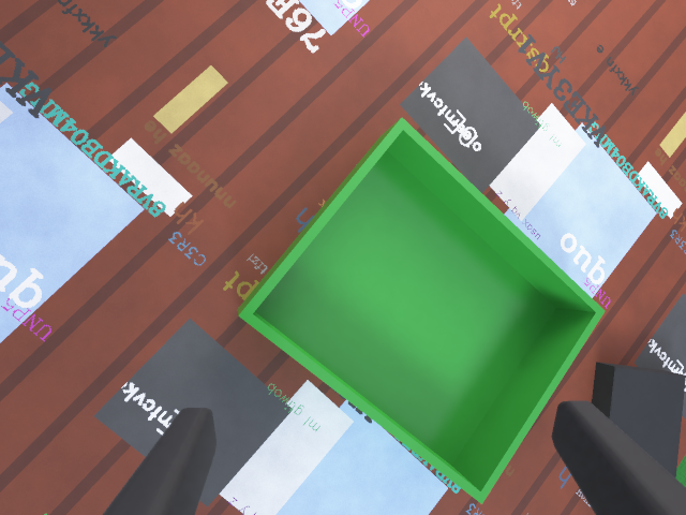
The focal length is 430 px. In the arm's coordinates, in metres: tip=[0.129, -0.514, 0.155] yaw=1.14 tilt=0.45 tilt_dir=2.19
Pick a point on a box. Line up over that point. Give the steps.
Box: at (643, 407)
Going straight down, the gripper lands at: (275, 311)
Offset right in the picture ≈ 0.334 m
Offset up in the picture ≈ -0.097 m
Picture right, in the arm's axes = (cos(yaw), sin(yaw)) = (cos(1.14), sin(1.14)) = (0.418, 0.909)
Picture up, in the arm's axes = (-sin(yaw), cos(yaw)) = (-0.909, 0.418)
Move = offset right · picture right + offset up · picture up = 0.334 · (0.418, 0.909) + (-0.097) · (-0.909, 0.418) = (0.228, 0.263) m
New position = tip + move = (0.129, -0.514) + (0.228, 0.263) = (0.357, -0.251) m
Length of the move = √(0.228² + 0.263²) = 0.348 m
Already lined up (within 0.02 m)? 0.348 ≥ 0.02, so no
